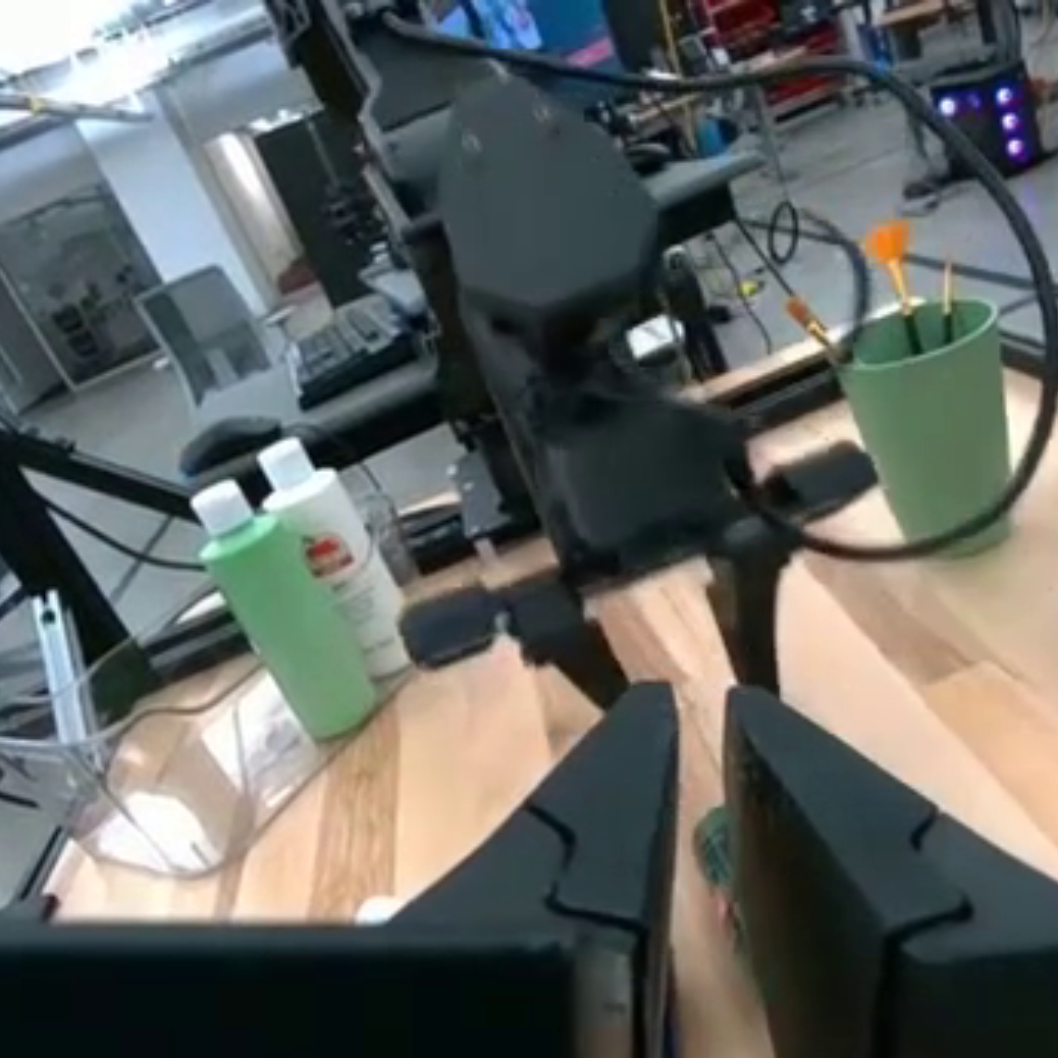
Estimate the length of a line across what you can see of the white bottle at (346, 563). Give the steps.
Physical size ≈ 16.4 cm
Edges: (273, 447), (409, 661)
Apparent size = √((409 - 273)² + (661 - 447)²) = 254 px
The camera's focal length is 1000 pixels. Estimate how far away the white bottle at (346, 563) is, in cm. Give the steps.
Distance = focal length · physical size / apparent size = 1000 · 16.4 / 254 = 64.6 cm
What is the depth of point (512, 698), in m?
0.588
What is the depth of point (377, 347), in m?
1.192
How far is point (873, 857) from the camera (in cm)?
6.7
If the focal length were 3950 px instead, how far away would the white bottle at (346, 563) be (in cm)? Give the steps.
Distance = focal length · physical size / apparent size = 3950 · 16.4 / 254 = 255.0 cm
